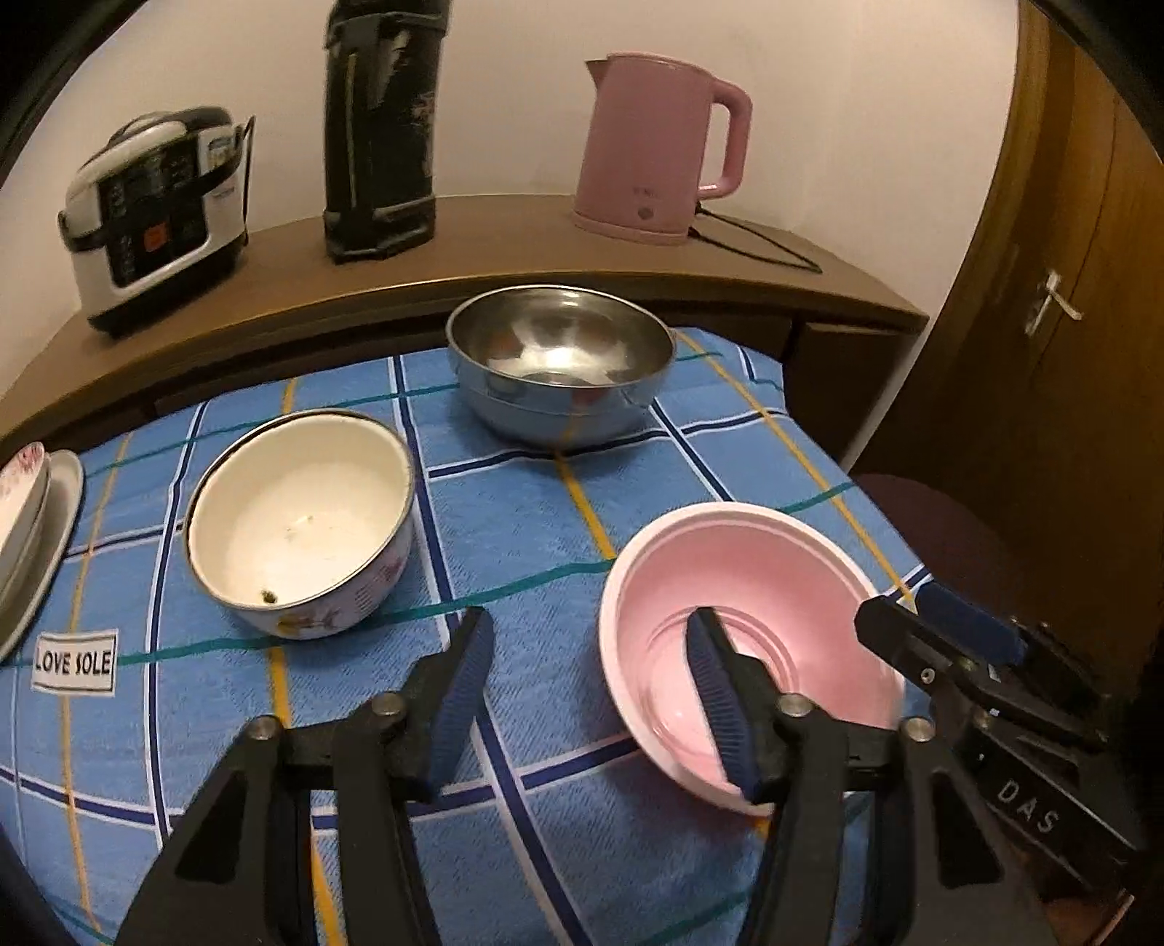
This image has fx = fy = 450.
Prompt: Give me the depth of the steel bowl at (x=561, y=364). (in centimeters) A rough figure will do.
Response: About 28 centimeters.

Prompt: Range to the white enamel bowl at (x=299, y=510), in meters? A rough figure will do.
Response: About 0.19 meters.

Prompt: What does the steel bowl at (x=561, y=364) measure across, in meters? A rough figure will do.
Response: About 0.11 meters.

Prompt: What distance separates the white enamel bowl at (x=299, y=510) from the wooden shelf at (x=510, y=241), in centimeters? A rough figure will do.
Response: About 33 centimeters.

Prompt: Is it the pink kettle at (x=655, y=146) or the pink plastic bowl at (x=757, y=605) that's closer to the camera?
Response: The pink plastic bowl.

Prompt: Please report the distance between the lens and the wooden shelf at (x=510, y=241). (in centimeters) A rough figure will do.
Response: About 38 centimeters.

